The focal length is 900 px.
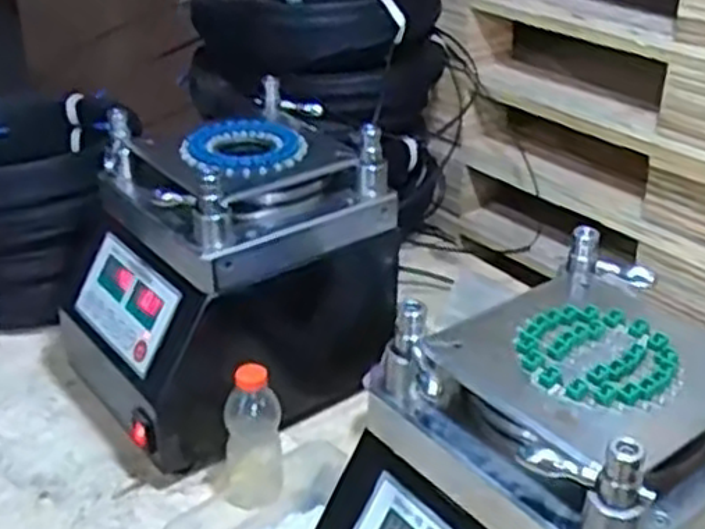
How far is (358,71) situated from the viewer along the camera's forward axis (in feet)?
3.722

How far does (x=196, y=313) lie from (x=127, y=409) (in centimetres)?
14.5

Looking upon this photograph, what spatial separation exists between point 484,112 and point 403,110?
0.764ft

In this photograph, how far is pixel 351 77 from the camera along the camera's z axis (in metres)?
1.130

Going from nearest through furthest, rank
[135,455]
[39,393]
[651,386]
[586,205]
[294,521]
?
1. [651,386]
2. [294,521]
3. [135,455]
4. [39,393]
5. [586,205]

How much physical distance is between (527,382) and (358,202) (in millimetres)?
362

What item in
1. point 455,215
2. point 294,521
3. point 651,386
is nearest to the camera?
point 651,386

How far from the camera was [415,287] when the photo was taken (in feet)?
3.697

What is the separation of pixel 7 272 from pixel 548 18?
76.8 cm

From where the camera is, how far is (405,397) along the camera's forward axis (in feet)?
1.997

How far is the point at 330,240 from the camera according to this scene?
87.0 cm

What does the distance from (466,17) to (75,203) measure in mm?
606

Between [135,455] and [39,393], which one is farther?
[39,393]

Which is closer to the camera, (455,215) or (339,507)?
(339,507)

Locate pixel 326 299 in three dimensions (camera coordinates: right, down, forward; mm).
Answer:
(-28, 38, 980)

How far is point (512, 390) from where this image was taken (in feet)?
1.819

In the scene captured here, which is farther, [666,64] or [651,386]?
[666,64]

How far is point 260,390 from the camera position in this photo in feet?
2.620

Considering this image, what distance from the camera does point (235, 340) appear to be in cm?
97.1

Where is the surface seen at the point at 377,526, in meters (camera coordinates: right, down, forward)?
(0.017, 0.180, 0.618)

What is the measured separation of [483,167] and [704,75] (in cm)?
45.1

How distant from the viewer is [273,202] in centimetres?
86.8

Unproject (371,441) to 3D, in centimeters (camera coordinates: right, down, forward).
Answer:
(1.4, 12.6, 63.8)
